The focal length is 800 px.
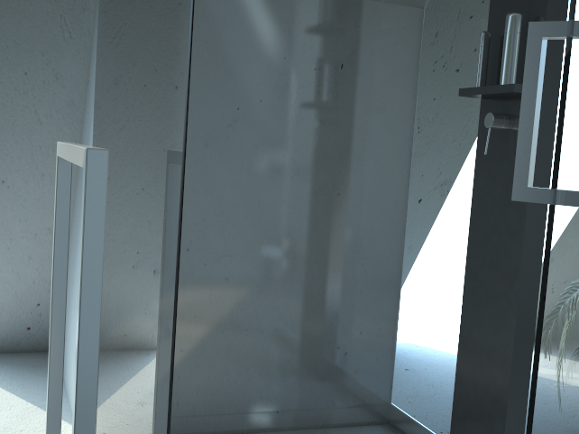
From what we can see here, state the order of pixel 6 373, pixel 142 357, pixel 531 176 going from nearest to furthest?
1. pixel 531 176
2. pixel 142 357
3. pixel 6 373

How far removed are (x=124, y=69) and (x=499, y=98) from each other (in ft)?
3.10

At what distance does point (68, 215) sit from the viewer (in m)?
1.67

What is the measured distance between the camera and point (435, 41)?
249cm

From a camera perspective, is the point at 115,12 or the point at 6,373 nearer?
the point at 115,12

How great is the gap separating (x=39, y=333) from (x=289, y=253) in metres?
1.26

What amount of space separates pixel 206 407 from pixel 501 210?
1.10 metres

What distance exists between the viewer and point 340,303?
258 centimetres

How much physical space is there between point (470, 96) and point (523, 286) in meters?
0.52

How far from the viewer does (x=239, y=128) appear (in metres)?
2.41

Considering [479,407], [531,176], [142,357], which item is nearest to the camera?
[531,176]

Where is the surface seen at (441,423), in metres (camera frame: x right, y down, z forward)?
(0.45, 0.62, 2.36)

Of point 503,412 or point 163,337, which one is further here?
point 503,412

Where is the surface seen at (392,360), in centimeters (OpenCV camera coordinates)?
(35, 48, 266)

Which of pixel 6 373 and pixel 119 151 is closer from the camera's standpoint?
pixel 119 151

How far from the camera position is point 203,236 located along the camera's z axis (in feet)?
7.89

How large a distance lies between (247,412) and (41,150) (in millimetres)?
1067

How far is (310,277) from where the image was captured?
2533 mm

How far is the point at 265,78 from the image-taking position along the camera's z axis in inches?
95.3

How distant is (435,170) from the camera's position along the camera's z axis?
8.05ft

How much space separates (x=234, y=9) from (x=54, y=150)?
76 centimetres

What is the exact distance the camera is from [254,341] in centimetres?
249

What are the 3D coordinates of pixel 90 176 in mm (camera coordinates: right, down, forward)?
(-267, -54, 1093)
